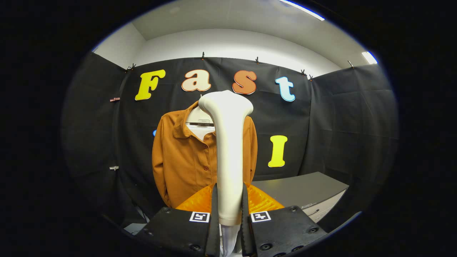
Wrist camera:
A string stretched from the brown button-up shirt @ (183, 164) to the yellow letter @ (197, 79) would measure 77.0 cm.
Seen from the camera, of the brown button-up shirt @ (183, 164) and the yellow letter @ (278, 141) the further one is the yellow letter.
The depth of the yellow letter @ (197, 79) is 83.4 cm.
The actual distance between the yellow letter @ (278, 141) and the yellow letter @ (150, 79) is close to 131.9 cm.
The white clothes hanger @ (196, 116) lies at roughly 45.0 cm from the camera.
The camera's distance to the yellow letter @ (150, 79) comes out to 75.8 cm.
